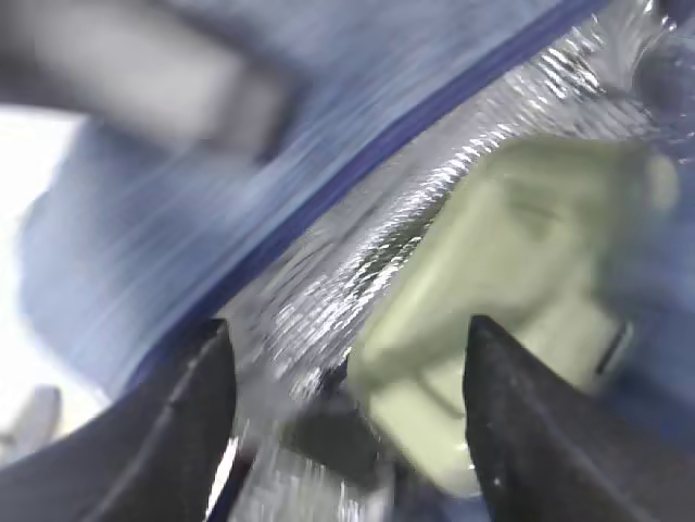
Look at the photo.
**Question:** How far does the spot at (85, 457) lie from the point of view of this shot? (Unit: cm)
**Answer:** 6.9 centimetres

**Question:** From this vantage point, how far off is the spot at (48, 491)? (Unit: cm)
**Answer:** 6.1 centimetres

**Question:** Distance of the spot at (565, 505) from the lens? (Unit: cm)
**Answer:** 6.7 centimetres

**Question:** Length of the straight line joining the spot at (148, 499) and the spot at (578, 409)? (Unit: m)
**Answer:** 0.063 metres

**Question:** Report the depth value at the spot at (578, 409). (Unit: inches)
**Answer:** 3.2 inches

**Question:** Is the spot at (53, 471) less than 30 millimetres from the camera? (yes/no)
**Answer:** No

